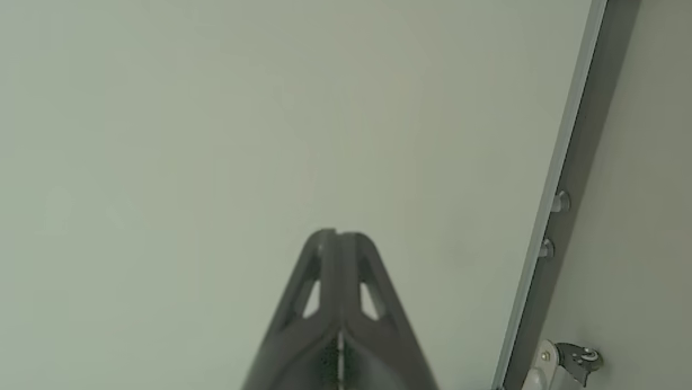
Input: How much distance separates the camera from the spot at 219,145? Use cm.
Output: Depth: 73 centimeters.
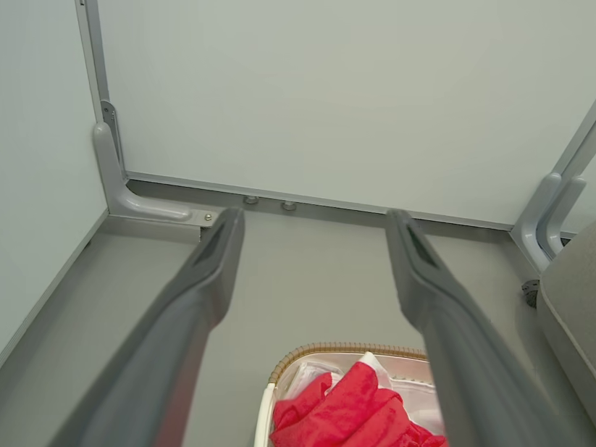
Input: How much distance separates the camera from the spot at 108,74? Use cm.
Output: Depth: 65 centimeters.
